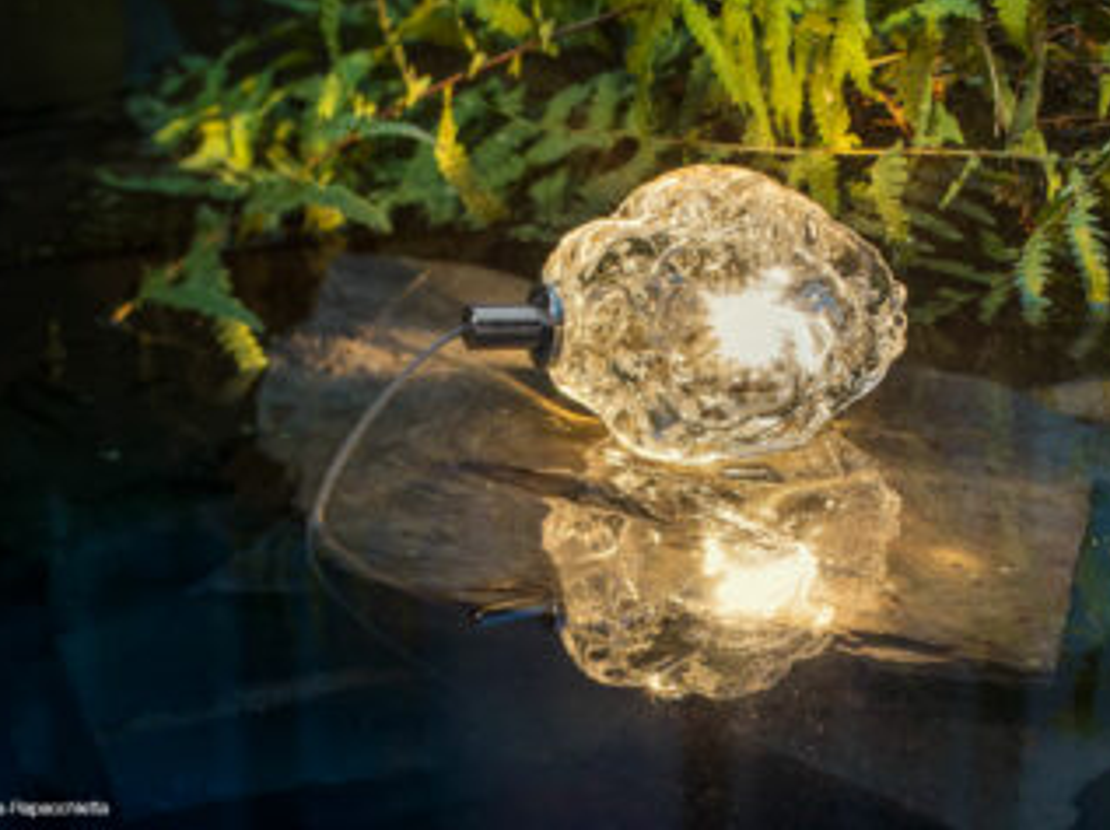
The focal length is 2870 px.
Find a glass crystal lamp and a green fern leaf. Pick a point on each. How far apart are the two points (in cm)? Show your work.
Glass crystal lamp: pixel (709, 316), depth ≈ 127.1 cm
Green fern leaf: pixel (782, 1), depth ≈ 144.0 cm
Gap across the image ≈ 14.9 cm
Depth gap = 144.0 − 127.1 = 16.9 cm
Straight-line distance = √(gap across the image² + depth gap²) = √(14.9² + 16.9²) = 22.5 cm
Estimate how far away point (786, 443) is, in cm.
130.1
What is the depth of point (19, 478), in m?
1.346
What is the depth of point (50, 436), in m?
1.384
